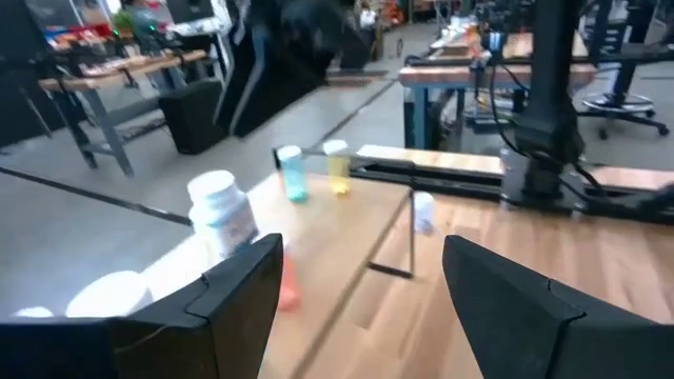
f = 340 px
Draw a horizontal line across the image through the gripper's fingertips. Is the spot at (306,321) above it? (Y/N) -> N.
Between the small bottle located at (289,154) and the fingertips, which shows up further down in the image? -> The fingertips.
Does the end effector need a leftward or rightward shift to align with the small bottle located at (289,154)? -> Left.
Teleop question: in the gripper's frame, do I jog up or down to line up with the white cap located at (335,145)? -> Down.
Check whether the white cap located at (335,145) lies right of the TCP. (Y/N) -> N.
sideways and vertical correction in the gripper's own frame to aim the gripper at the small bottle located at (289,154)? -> 6.9 centimeters to the left; 3.8 centimeters down.
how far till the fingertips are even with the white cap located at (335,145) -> 29.2 centimeters.
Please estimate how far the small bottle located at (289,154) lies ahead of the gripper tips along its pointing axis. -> 28.7 centimeters.
